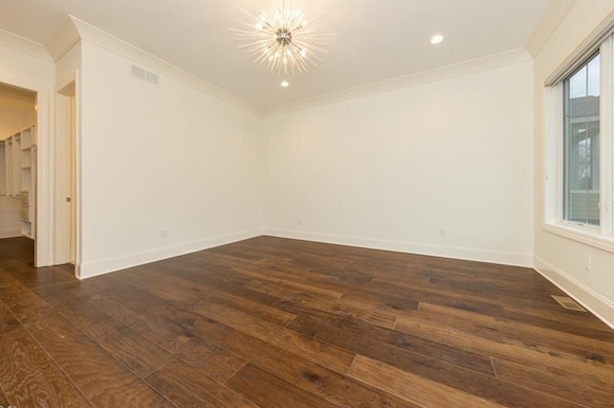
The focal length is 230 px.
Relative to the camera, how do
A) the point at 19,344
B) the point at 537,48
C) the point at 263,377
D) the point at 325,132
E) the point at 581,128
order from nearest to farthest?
the point at 263,377 < the point at 19,344 < the point at 581,128 < the point at 537,48 < the point at 325,132

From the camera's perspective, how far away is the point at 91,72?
274 centimetres

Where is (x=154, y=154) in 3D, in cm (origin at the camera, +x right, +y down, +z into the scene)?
(-217, -71, 335)

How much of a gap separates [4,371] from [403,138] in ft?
14.7

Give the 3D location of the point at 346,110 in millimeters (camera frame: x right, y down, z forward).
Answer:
(762, -1764, 4220)

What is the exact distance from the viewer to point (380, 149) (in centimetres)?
392

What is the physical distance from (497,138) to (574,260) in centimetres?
174

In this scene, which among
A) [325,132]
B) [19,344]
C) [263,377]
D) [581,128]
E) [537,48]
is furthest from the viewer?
[325,132]

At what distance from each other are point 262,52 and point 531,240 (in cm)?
438

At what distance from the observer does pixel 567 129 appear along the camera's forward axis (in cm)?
245

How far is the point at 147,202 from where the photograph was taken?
331 cm

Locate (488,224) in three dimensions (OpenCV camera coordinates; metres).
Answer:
(2.57, 0.28, 3.14)

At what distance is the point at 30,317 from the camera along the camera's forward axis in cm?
187

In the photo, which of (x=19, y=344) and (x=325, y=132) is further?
(x=325, y=132)

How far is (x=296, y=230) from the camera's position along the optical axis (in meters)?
4.92

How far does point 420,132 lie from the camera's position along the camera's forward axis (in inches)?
141

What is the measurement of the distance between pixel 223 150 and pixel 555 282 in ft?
16.5

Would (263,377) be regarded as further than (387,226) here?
No

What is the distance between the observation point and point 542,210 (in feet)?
8.71

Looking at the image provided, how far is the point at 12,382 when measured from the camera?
1247 mm

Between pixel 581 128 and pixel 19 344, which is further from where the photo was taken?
pixel 581 128

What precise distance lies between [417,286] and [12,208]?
7.84m

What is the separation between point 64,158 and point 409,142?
4976 mm
